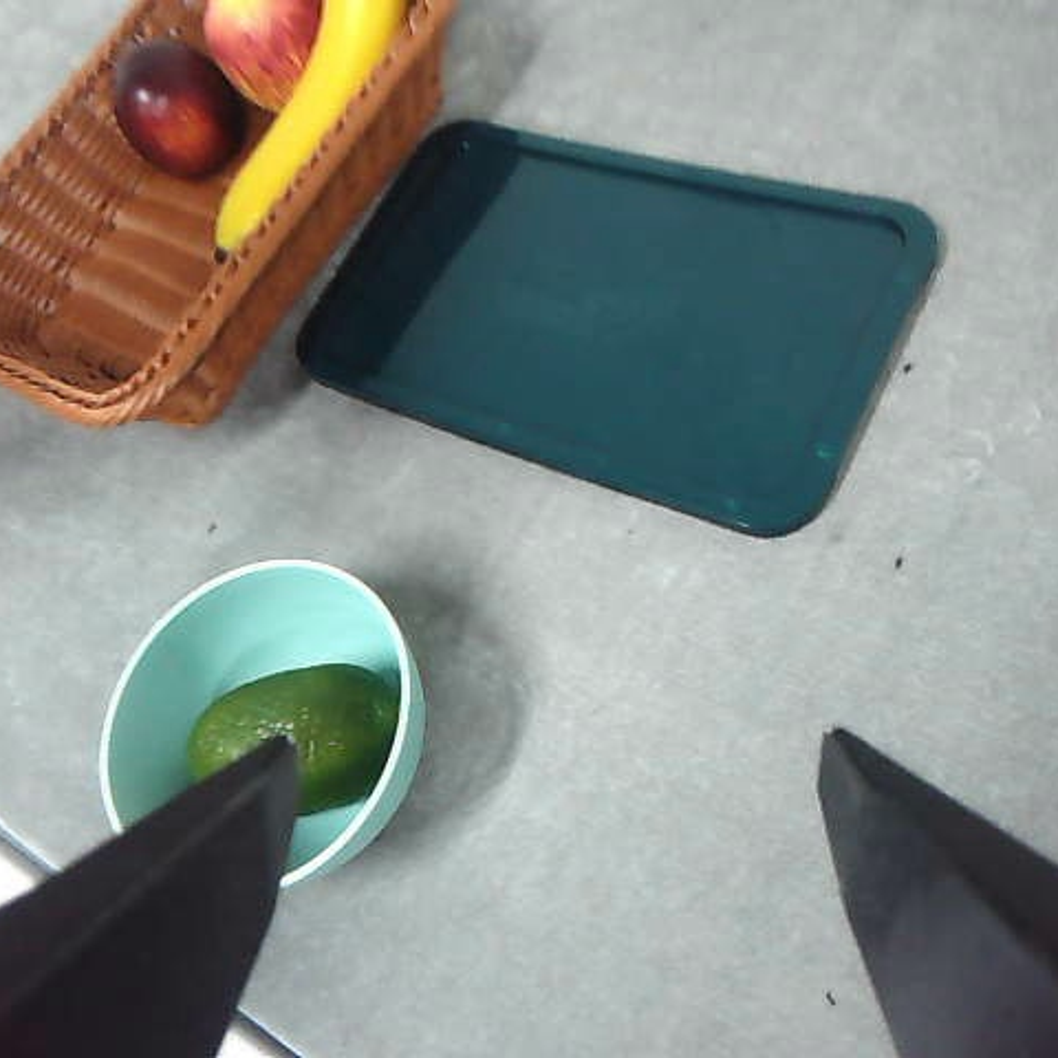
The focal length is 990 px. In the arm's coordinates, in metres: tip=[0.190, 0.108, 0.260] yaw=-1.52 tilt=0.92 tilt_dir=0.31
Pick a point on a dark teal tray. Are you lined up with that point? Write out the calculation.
Dark teal tray: at (629, 307)
Spot straight below the gripper: (786, 960)
Offset right in the picture ≈ -0.039 m
Offset up in the picture ≈ 0.267 m
Picture right, in the arm's axes = (cos(yaw), sin(yaw)) = (cos(-1.52), sin(-1.52)) = (0.051, -0.999)
Picture up, in the arm's axes = (-sin(yaw), cos(yaw)) = (0.999, 0.051)
Move = offset right × picture right + offset up × picture up = -0.039 × (0.051, -0.999) + 0.267 × (0.999, 0.051) = (0.265, 0.053) m
Target = tip + move = (0.190, 0.108) + (0.265, 0.053) = (0.455, 0.161) m
Length of the move = √(0.265² + 0.053²) = 0.270 m
Lined up (within 0.02 m)? 0.270 ≥ 0.02, so no
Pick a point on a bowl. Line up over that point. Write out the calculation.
Bowl: at (212, 644)
Spot straight below the gripper: (786, 960)
Offset right in the picture ≈ -0.206 m
Offset up in the picture ≈ 0.115 m
Picture right, in the arm's axes = (cos(yaw), sin(yaw)) = (cos(-1.52), sin(-1.52)) = (0.051, -0.999)
Picture up, in the arm's axes = (-sin(yaw), cos(yaw)) = (0.999, 0.051)
Move = offset right × picture right + offset up × picture up = -0.206 × (0.051, -0.999) + 0.115 × (0.999, 0.051) = (0.104, 0.212) m
Target = tip + move = (0.190, 0.108) + (0.104, 0.212) = (0.294, 0.320) m
Length of the move = √(0.104² + 0.212²) = 0.236 m
Lined up already (within 0.02 m)? 0.236 ≥ 0.02, so no
